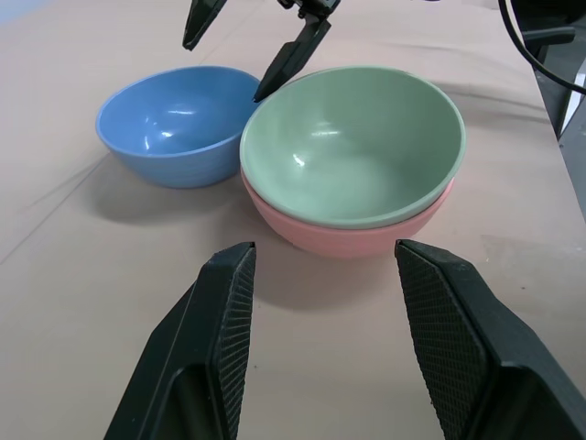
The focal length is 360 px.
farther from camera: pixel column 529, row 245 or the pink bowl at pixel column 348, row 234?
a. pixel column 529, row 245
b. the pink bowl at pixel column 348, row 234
a.
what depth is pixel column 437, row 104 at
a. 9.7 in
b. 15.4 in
a.
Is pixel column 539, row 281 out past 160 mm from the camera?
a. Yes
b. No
a.
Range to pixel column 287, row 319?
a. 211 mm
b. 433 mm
a.
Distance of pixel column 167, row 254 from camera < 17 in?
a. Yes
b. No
a.
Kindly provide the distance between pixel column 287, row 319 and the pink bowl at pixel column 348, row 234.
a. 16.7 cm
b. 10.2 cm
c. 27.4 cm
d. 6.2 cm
d.
